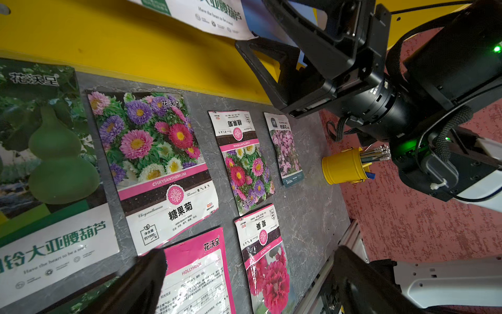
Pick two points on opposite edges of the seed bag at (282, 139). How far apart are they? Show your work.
Actual size ≈ 16.8 cm
Edge pixels: (275, 114), (294, 183)
Size in pixels = √((294 − 275)² + (183 − 114)²) = 72 px
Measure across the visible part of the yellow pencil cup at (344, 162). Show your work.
Actual size ≈ 9.6 cm
Edge pixels: (341, 152), (351, 182)
Size in pixels = √((351 − 341)² + (182 − 152)²) = 32 px
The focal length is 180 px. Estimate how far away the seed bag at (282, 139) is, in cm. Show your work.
Depth = focal length × actual size ÷ size in pixels = 180 × 16.8 ÷ 72 = 42.0 cm
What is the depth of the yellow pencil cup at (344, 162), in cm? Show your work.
Depth = focal length × actual size ÷ size in pixels = 180 × 9.6 ÷ 32 = 54.0 cm
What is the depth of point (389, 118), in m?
0.18
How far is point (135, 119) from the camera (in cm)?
21.3
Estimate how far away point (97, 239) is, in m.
0.16
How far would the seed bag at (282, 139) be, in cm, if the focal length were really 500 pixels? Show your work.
Depth = focal length × actual size ÷ size in pixels = 500 × 16.8 ÷ 72 = 116.7 cm
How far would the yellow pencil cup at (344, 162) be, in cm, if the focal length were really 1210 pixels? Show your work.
Depth = focal length × actual size ÷ size in pixels = 1210 × 9.6 ÷ 32 = 363.0 cm
